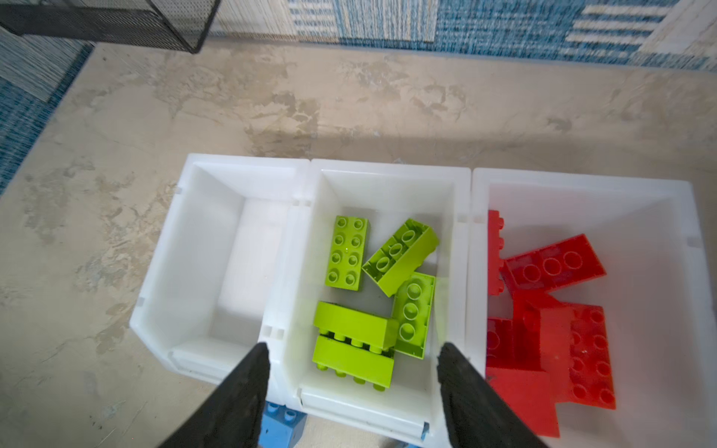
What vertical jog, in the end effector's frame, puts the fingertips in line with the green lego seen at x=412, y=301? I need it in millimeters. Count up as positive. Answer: -70
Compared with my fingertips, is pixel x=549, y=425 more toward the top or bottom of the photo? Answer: bottom
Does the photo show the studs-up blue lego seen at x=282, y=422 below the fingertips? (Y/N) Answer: Y
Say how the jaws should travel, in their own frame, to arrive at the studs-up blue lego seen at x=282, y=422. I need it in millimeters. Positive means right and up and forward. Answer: [-55, -135, 50]
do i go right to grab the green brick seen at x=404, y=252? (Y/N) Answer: Y
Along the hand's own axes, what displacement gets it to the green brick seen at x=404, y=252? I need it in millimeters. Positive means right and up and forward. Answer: [45, -32, 119]
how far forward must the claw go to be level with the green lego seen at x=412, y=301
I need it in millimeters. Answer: 106
